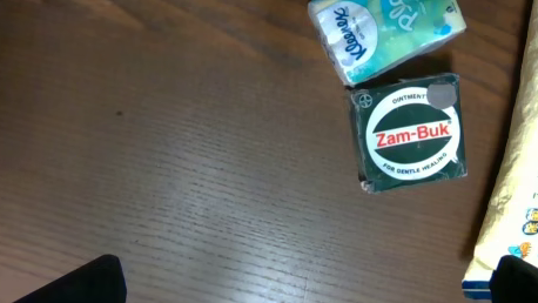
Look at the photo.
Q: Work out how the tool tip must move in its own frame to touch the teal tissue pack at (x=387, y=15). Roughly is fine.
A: right: 4 cm / up: 4 cm / forward: 14 cm
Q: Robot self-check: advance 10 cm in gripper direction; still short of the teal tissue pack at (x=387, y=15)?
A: yes
